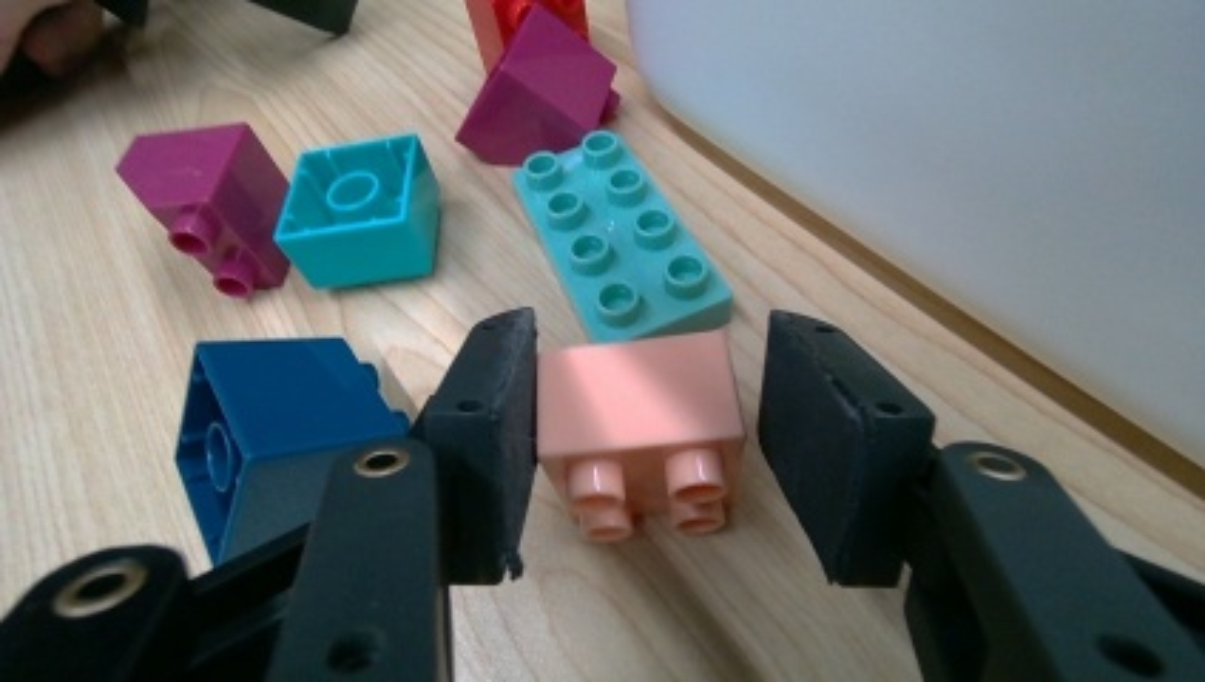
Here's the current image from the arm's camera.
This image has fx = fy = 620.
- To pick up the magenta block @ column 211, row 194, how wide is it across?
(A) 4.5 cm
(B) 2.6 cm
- (A) 4.5 cm
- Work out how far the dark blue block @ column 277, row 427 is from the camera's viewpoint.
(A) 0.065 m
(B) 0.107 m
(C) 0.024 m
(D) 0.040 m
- (B) 0.107 m
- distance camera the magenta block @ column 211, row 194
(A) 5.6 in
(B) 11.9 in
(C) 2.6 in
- (A) 5.6 in
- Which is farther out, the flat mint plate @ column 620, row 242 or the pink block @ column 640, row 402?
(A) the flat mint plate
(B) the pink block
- (A) the flat mint plate
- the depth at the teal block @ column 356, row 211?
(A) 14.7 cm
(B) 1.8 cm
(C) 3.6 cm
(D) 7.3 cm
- (A) 14.7 cm
